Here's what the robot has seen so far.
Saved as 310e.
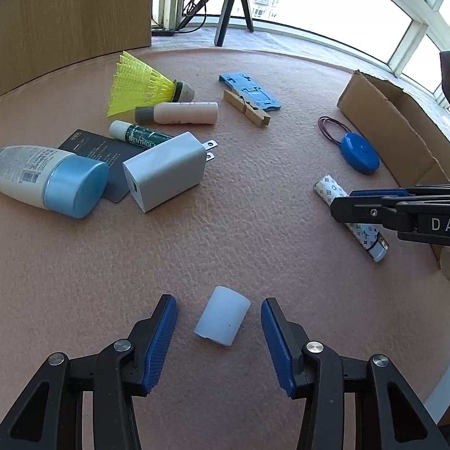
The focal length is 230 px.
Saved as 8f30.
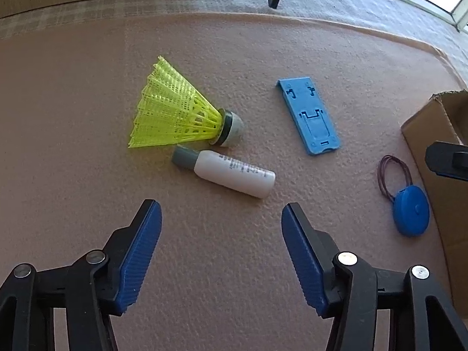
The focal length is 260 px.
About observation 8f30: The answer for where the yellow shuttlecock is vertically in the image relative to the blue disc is up.
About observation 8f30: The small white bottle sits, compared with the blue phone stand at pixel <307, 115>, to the left in the photo.
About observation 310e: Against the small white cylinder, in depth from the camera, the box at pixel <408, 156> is farther.
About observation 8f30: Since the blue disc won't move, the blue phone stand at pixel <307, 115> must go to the right in the image to meet it.
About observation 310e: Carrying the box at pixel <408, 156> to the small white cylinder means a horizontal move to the left in the frame.
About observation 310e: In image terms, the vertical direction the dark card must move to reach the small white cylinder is down.
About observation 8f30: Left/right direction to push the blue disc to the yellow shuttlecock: left.
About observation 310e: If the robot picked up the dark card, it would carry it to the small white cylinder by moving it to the right in the frame.
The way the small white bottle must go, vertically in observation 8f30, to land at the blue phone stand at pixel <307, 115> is up.
